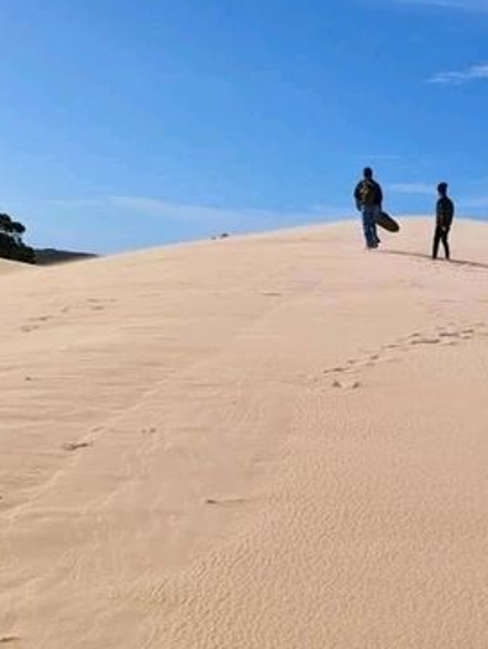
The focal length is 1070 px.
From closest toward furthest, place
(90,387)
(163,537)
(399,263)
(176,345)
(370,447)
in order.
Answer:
(163,537) → (370,447) → (90,387) → (176,345) → (399,263)

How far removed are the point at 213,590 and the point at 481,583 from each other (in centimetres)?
107

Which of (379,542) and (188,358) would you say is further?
(188,358)

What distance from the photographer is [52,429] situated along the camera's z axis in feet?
21.6

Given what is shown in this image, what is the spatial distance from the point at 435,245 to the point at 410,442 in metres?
12.9

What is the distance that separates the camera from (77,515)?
500 centimetres

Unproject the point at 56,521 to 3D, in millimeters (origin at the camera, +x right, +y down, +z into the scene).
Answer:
(-832, 883, 4908)

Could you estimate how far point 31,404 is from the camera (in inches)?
284

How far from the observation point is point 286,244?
22.7 m

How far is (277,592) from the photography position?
13.5 feet

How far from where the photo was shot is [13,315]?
12.6 metres

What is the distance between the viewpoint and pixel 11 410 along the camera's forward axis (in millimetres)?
7024

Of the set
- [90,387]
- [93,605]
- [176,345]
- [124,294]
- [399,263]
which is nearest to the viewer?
[93,605]

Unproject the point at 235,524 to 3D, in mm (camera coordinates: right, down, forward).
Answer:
(-38, 918, 4927)

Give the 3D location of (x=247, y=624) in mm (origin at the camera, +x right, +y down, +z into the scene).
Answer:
(14, 1073, 3823)

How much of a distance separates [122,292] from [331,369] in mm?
6240

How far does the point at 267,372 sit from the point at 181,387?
3.10ft

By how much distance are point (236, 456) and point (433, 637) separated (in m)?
2.53

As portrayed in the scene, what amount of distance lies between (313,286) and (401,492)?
963cm

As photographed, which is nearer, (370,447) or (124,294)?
(370,447)

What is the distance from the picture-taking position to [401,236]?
2499 centimetres

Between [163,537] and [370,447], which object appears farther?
[370,447]

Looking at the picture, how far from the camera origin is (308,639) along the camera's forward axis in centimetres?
370
